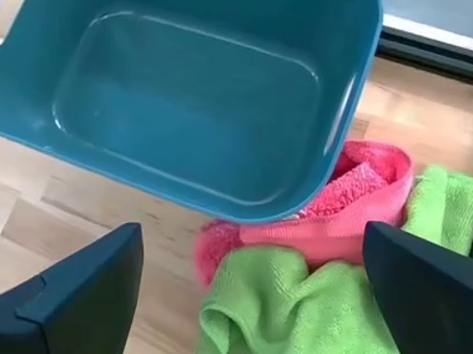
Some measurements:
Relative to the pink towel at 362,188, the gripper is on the left.
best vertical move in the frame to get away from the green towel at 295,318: up
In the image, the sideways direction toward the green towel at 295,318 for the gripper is right.
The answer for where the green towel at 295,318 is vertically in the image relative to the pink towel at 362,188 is down.
